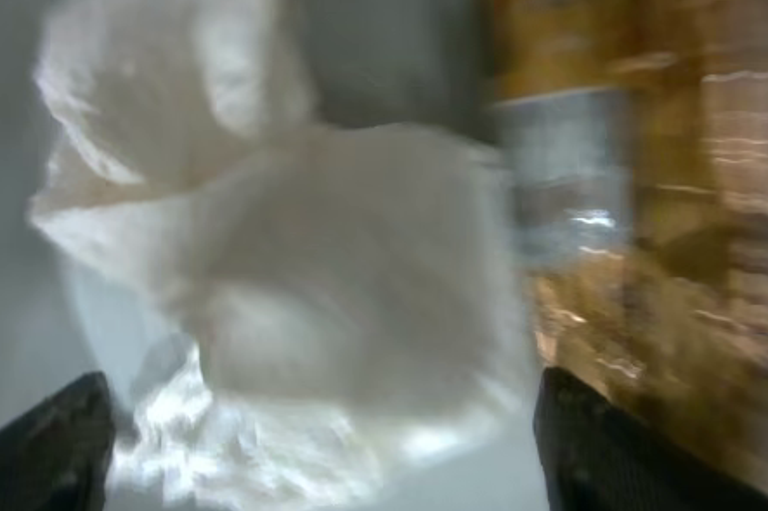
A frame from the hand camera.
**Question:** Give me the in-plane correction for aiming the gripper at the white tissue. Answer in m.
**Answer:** Left by 0.003 metres, then up by 0.026 metres

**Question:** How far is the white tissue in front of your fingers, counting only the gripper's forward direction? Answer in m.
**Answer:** 0.010 metres

